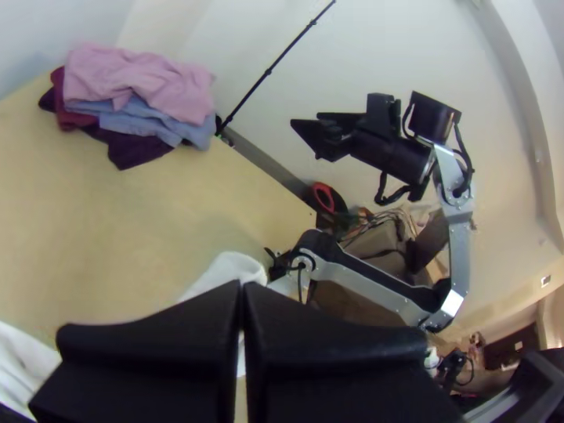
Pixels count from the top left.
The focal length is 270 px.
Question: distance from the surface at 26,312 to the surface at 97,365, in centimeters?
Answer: 34.0

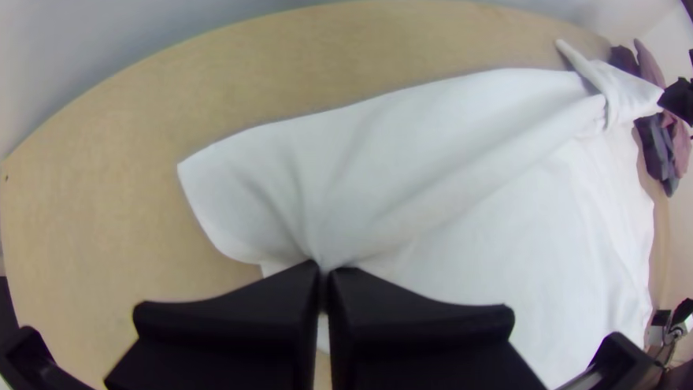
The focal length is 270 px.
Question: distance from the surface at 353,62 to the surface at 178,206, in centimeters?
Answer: 15.4

